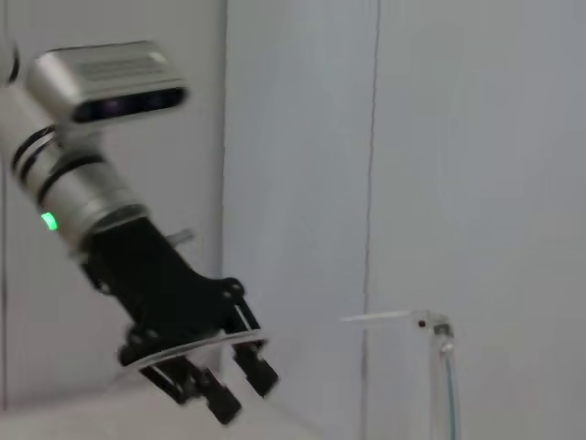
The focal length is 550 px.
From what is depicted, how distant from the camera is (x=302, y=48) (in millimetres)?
813

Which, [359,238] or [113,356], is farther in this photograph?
[113,356]

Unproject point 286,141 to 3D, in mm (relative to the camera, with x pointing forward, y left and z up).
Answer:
(833, 20, 120)

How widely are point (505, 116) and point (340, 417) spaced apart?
42.5 cm

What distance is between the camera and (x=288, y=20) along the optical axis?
84.9 cm

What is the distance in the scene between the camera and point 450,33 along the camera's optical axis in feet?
1.912

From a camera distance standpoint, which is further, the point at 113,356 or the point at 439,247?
the point at 113,356

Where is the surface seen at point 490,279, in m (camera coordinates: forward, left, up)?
(0.535, -0.183, -0.055)

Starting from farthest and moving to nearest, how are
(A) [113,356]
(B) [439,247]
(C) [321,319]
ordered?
(A) [113,356] > (C) [321,319] > (B) [439,247]

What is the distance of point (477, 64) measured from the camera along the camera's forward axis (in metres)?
0.553

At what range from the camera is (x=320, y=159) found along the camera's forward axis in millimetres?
761

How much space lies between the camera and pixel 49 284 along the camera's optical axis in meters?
0.917

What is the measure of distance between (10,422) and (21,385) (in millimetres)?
129

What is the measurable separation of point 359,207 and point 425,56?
19.3 cm

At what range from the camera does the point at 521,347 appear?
50.8 cm

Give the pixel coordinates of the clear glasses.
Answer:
[432, 324]

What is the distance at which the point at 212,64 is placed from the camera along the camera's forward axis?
1014mm

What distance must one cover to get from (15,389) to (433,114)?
2.490ft
